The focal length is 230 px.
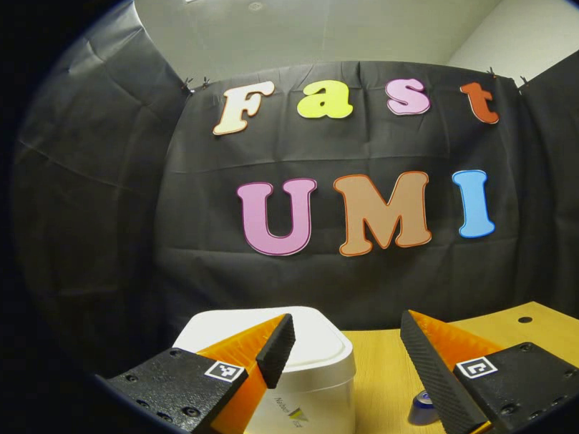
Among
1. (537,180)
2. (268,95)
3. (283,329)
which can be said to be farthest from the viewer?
(268,95)

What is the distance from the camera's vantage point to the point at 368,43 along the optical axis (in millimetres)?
1180

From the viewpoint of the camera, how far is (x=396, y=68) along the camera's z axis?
2.341ft

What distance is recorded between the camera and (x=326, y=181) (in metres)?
0.745

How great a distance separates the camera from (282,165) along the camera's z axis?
0.790m

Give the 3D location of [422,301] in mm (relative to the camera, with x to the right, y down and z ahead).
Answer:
(449, 354, 650)

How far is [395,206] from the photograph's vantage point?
0.674 metres

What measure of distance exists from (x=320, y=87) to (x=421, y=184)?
616 mm

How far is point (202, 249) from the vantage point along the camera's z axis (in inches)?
34.05

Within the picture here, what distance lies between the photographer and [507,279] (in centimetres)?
50.4

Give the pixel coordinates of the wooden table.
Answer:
(554, 337)

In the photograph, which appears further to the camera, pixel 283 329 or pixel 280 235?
pixel 280 235

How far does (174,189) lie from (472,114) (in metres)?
1.308

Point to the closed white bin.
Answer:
[310, 390]

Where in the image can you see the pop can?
(421,408)

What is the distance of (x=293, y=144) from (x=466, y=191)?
2.150 ft

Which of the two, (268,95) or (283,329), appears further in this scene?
(268,95)

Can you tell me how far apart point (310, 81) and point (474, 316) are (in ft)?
4.268

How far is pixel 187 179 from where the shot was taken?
2.937 feet

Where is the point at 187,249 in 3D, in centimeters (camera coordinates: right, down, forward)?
(-43.1, 15.5, 87.4)
